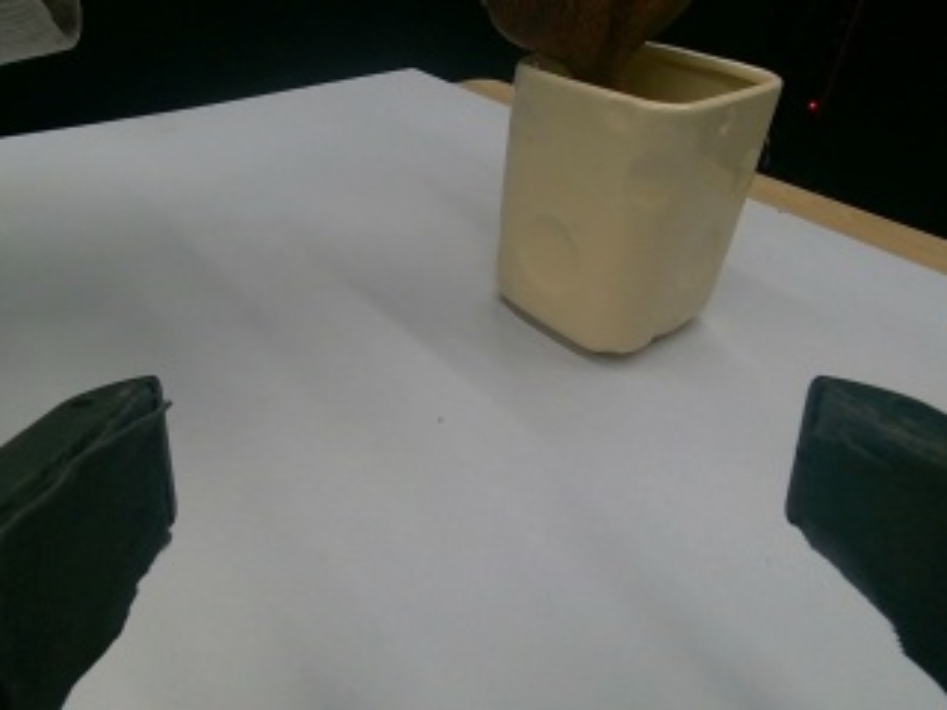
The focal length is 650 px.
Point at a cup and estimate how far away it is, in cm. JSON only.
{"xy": [631, 202], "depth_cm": 23.0}
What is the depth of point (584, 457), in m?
0.235
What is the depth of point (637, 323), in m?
0.265
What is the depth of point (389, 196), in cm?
40.8
